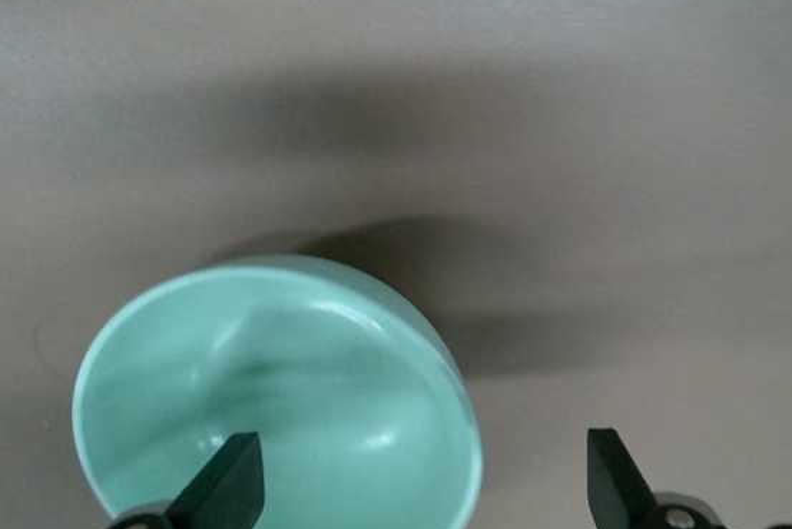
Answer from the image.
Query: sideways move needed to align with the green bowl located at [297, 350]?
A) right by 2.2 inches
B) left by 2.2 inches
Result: B
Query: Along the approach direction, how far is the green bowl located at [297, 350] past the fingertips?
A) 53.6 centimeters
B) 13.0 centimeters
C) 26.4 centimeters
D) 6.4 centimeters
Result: D
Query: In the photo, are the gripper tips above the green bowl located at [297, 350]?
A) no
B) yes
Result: A
